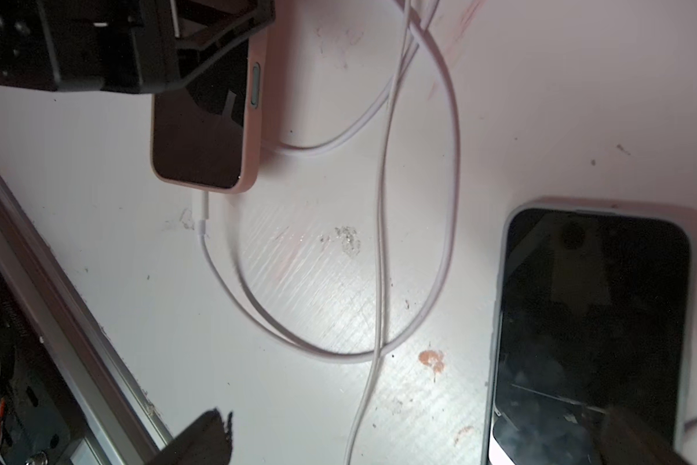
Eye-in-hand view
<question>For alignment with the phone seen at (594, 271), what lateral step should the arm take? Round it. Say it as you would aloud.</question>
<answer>three inches right</answer>
